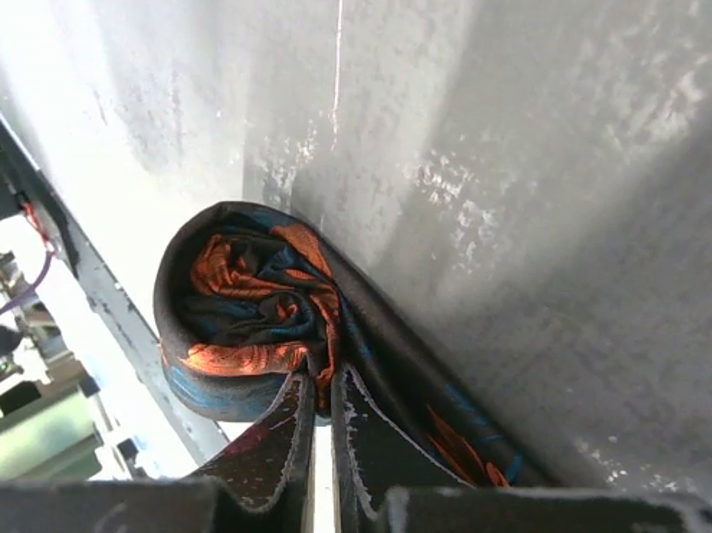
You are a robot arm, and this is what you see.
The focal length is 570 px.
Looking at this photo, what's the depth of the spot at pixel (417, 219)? The spot at pixel (417, 219) has a depth from the camera of 10.9 cm.
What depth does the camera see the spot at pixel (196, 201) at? The estimated depth of the spot at pixel (196, 201) from the camera is 19.6 cm.
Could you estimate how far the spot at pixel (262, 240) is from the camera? The image puts the spot at pixel (262, 240) at a depth of 14.7 cm.
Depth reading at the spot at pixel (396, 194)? As far as I can tell, the spot at pixel (396, 194) is 11.1 cm from the camera.
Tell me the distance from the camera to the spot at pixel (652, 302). The image puts the spot at pixel (652, 302) at a depth of 7.8 cm.
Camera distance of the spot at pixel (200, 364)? From where the picture was taken, the spot at pixel (200, 364) is about 13.2 cm away.
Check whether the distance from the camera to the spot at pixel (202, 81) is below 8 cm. no
